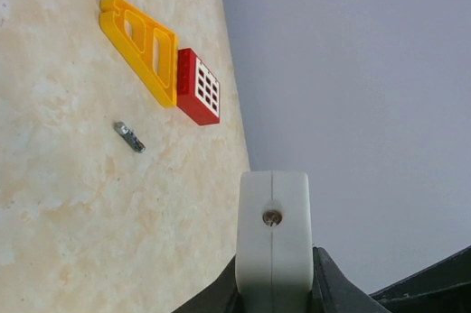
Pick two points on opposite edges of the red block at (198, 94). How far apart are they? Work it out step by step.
Real span ≈ 9.1 cm
Opposite edges: (198, 57), (198, 124)
Apparent span = 124 - 57 = 67 px
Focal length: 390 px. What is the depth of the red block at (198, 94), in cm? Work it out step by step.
Depth = focal length × real span / apparent span = 390 × 9.1 / 67 = 53.0 cm
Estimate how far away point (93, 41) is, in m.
0.36
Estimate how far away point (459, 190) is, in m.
0.79
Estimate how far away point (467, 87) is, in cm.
72.4
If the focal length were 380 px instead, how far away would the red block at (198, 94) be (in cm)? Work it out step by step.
Depth = focal length × real span / apparent span = 380 × 9.1 / 67 = 51.6 cm
